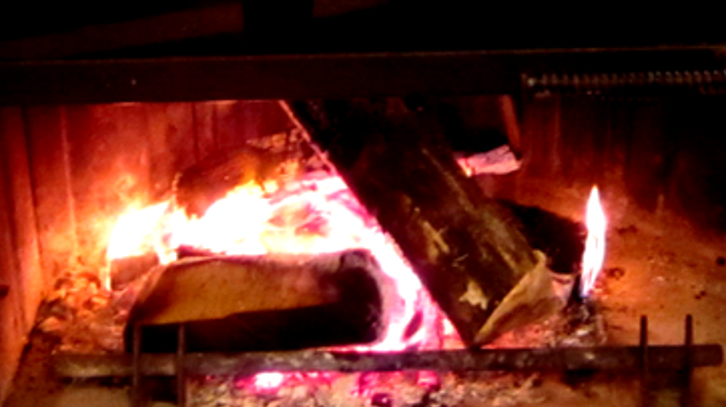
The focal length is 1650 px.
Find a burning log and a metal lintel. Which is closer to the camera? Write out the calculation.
Burning log: pixel (434, 213), depth ≈ 132.6 cm
Metal lintel: pixel (279, 75), depth ≈ 111.3 cm
Compare the depths: 111.3 < 132.6
Answer: metal lintel
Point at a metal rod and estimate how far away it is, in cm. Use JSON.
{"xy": [398, 363], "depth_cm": 127.6}
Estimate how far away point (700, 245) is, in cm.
153.5
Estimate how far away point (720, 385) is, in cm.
133.6
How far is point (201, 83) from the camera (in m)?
1.110
